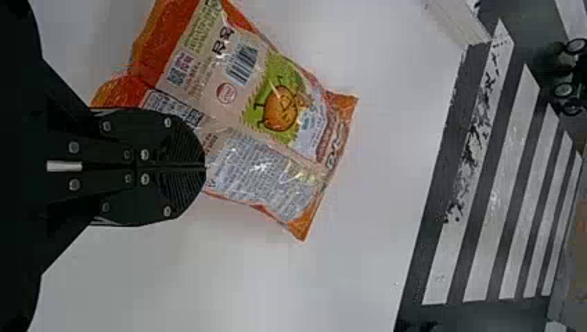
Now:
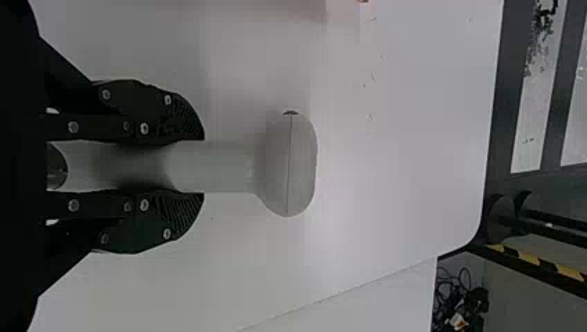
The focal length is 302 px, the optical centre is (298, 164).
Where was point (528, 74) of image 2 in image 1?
[446, 221]
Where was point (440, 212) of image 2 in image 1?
out of view
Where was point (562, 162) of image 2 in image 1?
[465, 298]
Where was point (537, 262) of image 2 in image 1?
out of view
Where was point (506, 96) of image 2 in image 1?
[427, 238]
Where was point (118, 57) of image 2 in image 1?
out of view
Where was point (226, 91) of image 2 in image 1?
out of view
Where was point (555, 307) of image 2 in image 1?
out of view
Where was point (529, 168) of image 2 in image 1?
[438, 301]
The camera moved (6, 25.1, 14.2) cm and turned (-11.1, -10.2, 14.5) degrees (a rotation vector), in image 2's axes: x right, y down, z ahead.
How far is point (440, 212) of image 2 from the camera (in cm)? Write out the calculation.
In image 1: out of view, so can't triangulate
Estimated depth ≈ 37.2 cm
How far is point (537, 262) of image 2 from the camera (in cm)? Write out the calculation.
In image 1: out of view, so can't triangulate
Estimated depth ≈ 171.9 cm
